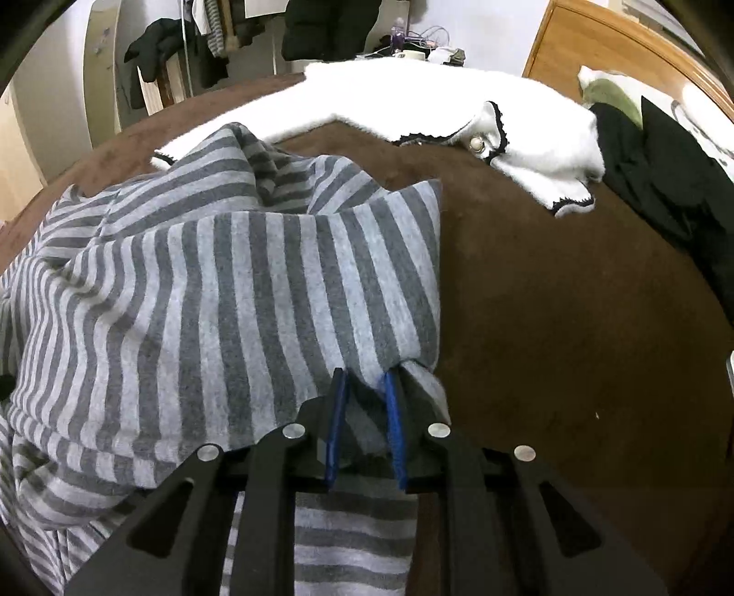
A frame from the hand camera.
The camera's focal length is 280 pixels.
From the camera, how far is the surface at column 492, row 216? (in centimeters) That's 19.7 centimeters.
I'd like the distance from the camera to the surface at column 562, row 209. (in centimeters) Somewhere near 21.1 centimeters.
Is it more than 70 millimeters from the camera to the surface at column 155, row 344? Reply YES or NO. YES
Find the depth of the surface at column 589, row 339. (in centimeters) 14.4 centimeters from the camera.
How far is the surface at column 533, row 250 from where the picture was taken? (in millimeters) I'd estimate 180 millimeters.
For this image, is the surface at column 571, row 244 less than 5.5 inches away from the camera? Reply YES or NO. NO
